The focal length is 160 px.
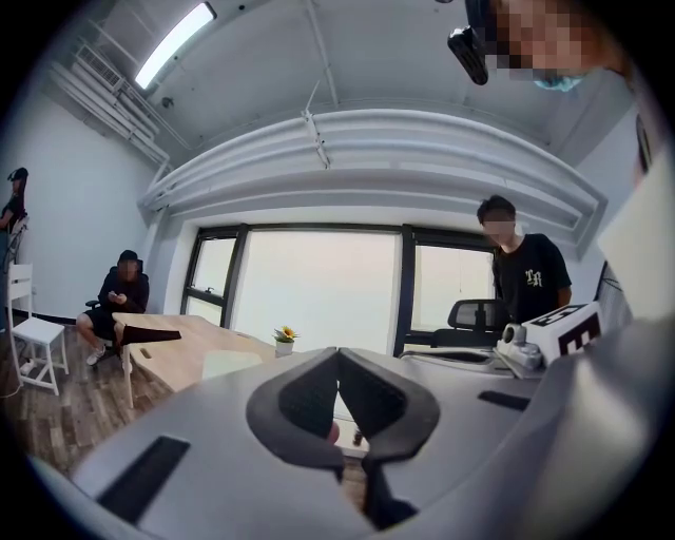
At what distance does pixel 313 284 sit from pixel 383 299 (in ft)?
2.032

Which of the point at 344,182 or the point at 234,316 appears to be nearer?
the point at 344,182

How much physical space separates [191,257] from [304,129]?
7.335 feet

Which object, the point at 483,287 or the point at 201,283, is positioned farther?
the point at 201,283

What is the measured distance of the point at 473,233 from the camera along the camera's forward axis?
1.154 meters

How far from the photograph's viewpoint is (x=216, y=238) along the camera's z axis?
1.798 m

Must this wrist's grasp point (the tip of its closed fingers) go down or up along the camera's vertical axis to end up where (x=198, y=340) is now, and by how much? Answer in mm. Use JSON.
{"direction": "down", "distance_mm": 376}

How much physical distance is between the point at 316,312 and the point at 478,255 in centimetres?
152.5

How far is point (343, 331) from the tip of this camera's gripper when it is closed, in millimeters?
1264

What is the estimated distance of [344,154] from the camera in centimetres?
89.8

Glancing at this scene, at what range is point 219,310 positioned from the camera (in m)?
1.579

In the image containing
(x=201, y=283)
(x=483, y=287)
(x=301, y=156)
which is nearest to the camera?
(x=301, y=156)

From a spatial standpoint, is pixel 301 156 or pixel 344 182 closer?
pixel 301 156

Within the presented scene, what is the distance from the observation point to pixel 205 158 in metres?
0.908

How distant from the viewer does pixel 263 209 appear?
130.3 cm

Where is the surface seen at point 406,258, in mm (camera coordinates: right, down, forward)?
(566, -82, 1225)

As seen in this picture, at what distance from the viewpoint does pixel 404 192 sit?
3.516 ft

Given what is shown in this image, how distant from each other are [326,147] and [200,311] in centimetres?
229.2

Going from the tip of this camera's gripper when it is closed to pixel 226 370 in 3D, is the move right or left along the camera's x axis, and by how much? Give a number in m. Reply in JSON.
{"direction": "left", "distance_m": 0.411}

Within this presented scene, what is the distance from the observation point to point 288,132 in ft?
2.471

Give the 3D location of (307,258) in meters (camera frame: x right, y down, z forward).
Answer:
(-0.274, -0.096, 1.493)

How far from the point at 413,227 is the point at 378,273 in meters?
0.511

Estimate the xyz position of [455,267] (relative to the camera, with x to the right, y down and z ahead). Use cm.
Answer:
(100.2, -1.4, 116.9)

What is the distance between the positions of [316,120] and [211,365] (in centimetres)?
127.0

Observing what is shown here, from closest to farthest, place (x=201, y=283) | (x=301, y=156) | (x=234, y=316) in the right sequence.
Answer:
1. (x=301, y=156)
2. (x=234, y=316)
3. (x=201, y=283)

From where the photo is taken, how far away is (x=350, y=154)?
893 mm

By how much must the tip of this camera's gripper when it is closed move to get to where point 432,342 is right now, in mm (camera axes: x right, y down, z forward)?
(588, 400, 738)
